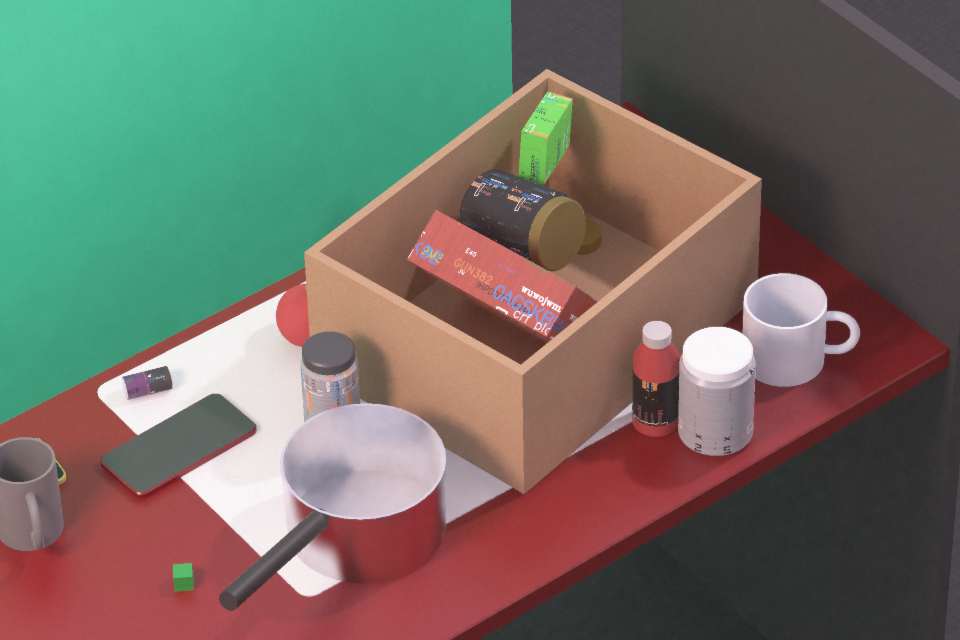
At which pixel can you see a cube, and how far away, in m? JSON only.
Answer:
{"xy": [183, 577], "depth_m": 4.007}

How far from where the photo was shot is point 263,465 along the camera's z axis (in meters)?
4.152

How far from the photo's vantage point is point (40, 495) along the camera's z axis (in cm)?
402.1

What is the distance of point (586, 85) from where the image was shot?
570.8cm

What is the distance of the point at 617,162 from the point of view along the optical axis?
171.47 inches

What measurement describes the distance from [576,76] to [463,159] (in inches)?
57.11

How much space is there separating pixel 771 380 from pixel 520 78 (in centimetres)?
157.3

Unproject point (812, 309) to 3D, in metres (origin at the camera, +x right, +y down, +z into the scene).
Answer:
(0.360, -0.011, 4.251)

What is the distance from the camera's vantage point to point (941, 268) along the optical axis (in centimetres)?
421.6

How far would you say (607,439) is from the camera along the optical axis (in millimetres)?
4174

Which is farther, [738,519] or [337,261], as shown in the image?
[738,519]

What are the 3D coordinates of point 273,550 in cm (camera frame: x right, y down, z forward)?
(-20.5, 22.9, 390.4)

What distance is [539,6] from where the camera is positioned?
19.189ft

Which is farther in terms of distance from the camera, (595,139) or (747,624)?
(747,624)

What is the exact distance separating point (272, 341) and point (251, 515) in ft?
0.882

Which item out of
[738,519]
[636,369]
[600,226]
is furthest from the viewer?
[738,519]

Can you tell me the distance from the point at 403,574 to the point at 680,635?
3.075ft

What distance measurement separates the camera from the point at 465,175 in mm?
4311

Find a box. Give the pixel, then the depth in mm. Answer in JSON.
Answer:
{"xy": [498, 278], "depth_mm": 4149}
